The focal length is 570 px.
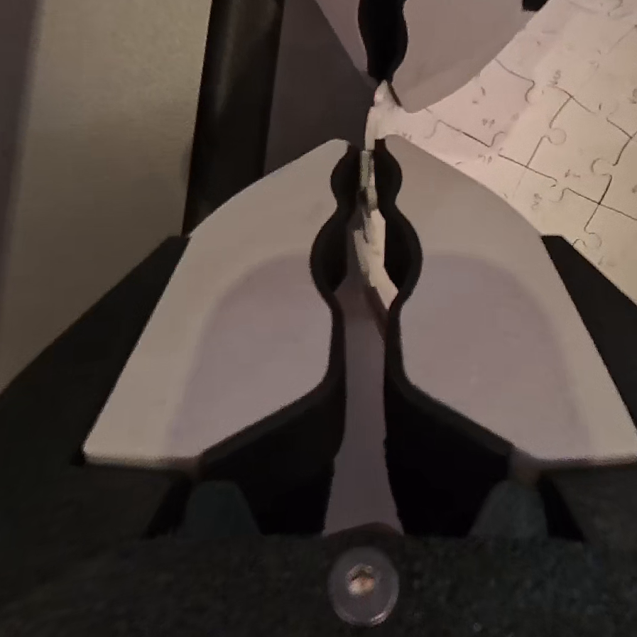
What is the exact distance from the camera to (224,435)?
7.1 centimetres

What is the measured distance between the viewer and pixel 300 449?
76 millimetres

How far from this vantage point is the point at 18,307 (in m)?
0.189

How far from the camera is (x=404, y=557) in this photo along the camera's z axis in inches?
2.24

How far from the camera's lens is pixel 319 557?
2.26 inches

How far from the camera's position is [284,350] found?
3.10 inches
